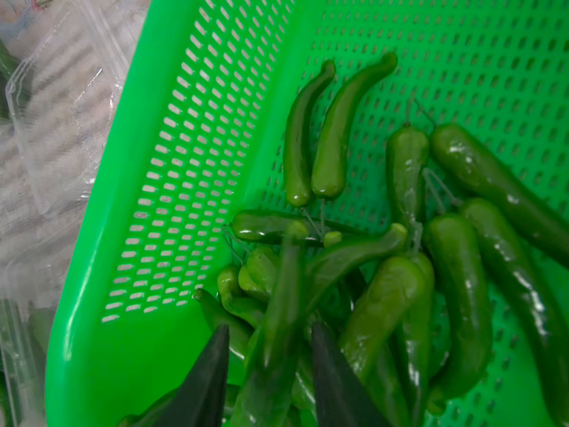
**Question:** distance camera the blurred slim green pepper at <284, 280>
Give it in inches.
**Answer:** About 4.1 in.

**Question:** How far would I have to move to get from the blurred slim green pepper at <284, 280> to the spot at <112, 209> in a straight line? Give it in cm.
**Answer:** About 9.5 cm.

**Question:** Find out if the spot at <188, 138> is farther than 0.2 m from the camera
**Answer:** Nope.

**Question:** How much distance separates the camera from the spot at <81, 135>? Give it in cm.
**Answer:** About 28.0 cm.

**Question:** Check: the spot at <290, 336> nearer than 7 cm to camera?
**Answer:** Nope.

